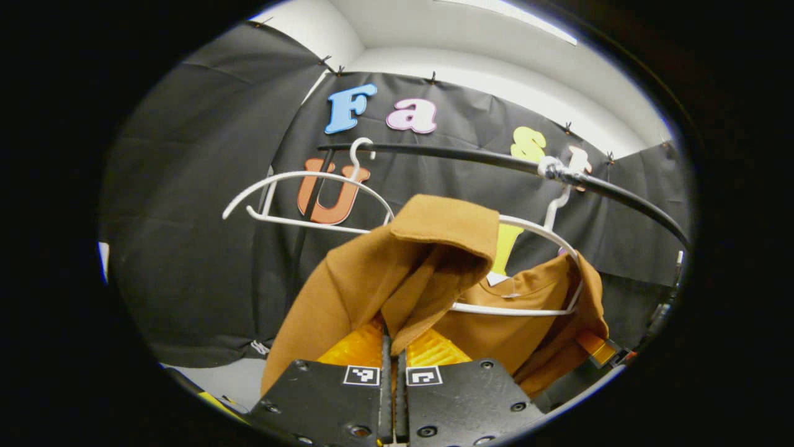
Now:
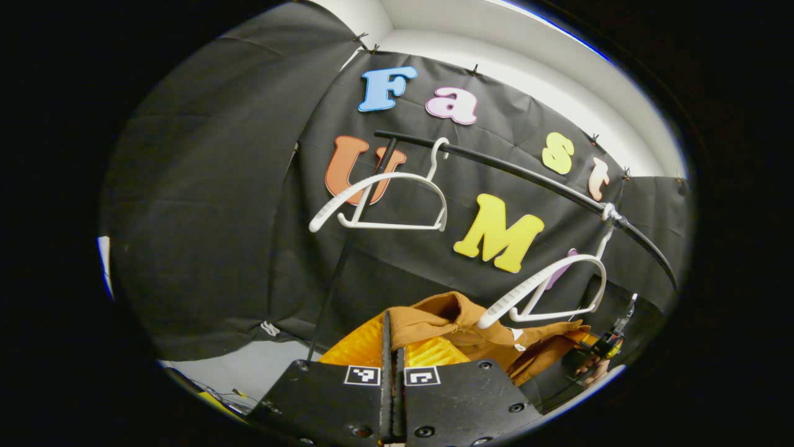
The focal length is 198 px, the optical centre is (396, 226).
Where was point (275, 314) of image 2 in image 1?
[263, 334]
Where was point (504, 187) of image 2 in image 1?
[473, 191]
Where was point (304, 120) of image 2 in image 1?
[276, 146]
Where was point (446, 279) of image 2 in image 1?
hidden
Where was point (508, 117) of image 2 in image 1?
[470, 119]
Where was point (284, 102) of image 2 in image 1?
[256, 130]
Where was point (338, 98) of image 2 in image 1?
[306, 122]
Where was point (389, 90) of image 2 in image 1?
[352, 110]
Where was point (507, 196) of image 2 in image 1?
[478, 199]
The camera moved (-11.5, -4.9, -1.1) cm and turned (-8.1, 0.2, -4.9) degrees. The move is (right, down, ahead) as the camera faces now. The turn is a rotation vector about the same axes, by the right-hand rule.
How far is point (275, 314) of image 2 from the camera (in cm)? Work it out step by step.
Match in image 1: (263, 334)
Lens distortion: too large to triangulate
Depth by eye: about 85.2 cm
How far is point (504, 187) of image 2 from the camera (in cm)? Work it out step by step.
Match in image 1: (473, 191)
Lens distortion: too large to triangulate
Depth by eye: about 65.0 cm
